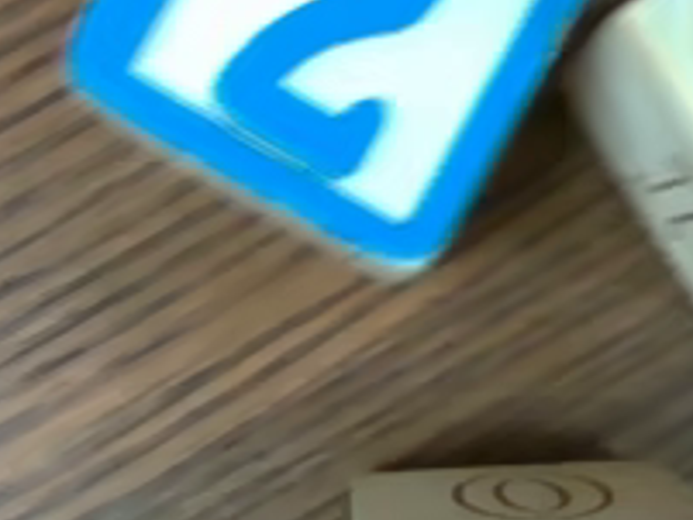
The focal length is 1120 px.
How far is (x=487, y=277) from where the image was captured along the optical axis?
0.11 m

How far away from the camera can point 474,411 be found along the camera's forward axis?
11.3cm

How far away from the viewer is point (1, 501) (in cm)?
11.3

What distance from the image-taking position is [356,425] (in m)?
0.11

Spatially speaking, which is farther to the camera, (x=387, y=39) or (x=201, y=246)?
(x=201, y=246)

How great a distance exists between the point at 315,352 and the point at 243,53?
0.04m

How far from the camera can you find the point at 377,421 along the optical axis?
0.11 metres

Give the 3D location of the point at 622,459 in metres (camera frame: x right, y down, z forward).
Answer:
(0.029, 0.021, 0.112)

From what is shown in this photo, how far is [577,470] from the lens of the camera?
10.2cm

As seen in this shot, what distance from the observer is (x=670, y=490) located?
9.3cm

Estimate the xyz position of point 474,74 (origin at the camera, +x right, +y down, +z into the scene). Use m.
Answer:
(0.010, -0.014, 0.084)

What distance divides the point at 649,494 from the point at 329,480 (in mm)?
34

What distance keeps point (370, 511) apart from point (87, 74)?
40 millimetres

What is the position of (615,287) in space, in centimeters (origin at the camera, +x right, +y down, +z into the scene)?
(2.8, 0.3, 11.3)

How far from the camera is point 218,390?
113 millimetres

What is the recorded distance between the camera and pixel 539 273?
4.46 inches

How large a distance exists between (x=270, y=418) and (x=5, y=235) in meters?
0.03

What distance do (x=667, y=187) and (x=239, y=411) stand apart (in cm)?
4.7

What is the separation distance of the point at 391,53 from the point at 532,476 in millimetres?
41

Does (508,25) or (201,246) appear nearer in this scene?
(508,25)
